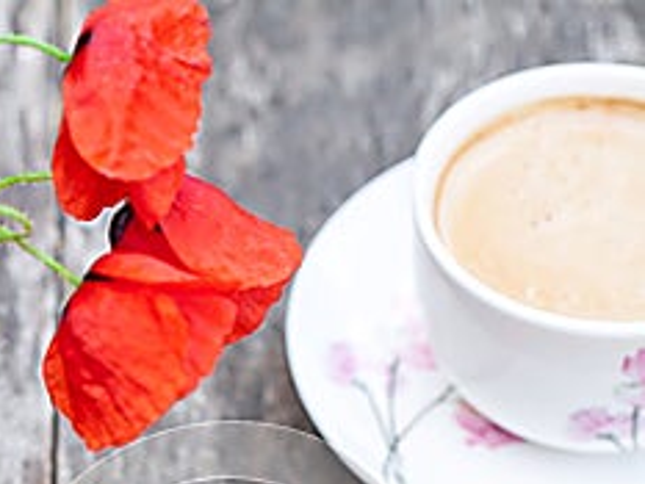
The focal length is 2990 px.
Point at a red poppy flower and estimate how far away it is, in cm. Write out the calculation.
Pixel: (164, 311)
Opposite edges: (67, 416), (253, 217)
Span in pixels = √((253 - 67)² + (416 - 217)²) = 272 px
Physical span ≈ 6.3 cm
Depth = focal length × physical span / span in pixels = 2990 × 6.3 / 272 = 69.3 cm
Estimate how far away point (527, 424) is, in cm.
90.1
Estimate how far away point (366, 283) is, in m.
0.965
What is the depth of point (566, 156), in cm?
91.5
